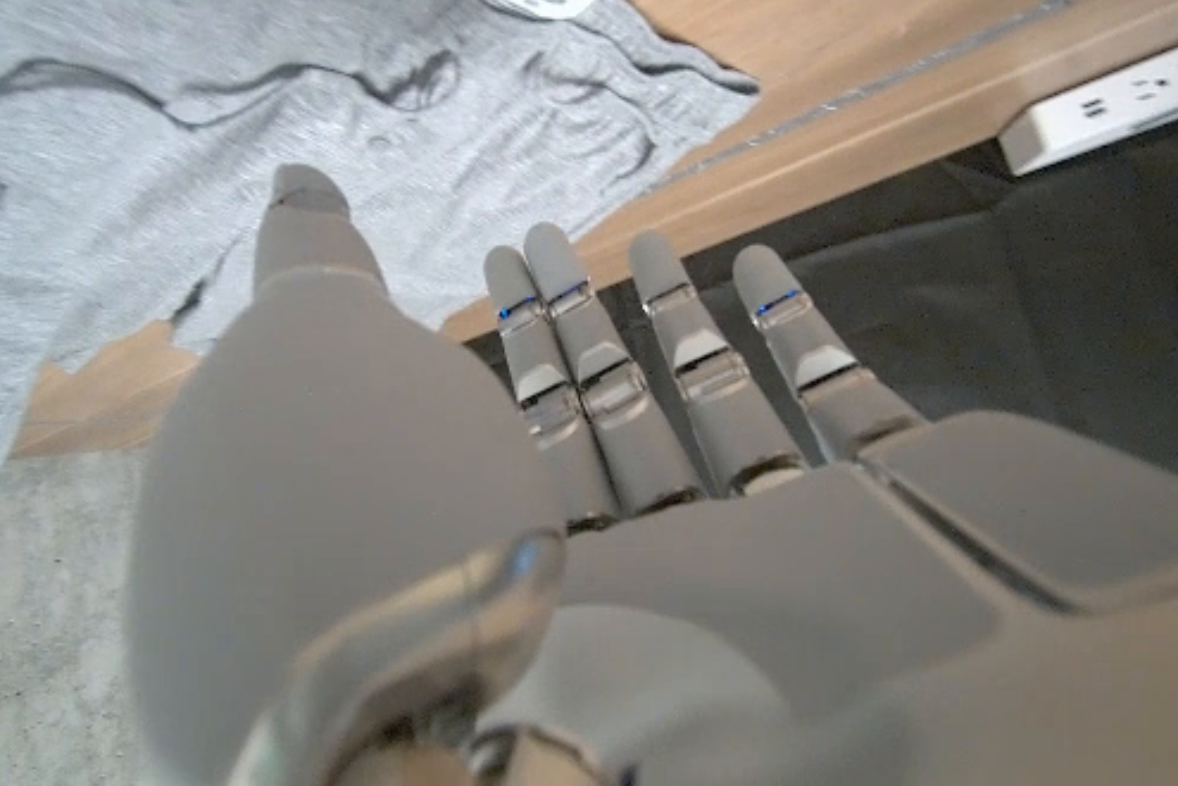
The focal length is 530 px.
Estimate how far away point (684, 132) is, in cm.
37.1
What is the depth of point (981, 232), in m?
0.57
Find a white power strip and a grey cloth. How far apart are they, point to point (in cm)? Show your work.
White power strip: at (1074, 120), depth ≈ 49.3 cm
Grey cloth: at (48, 94), depth ≈ 20.9 cm
Difference across the image ≈ 71.5 cm
Depth difference = 49.3 − 20.9 = 28.4 cm
Distance = √(difference across the image² + depth difference²) = √(71.5² + 28.4²) = 76.9 cm
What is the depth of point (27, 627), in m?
0.81
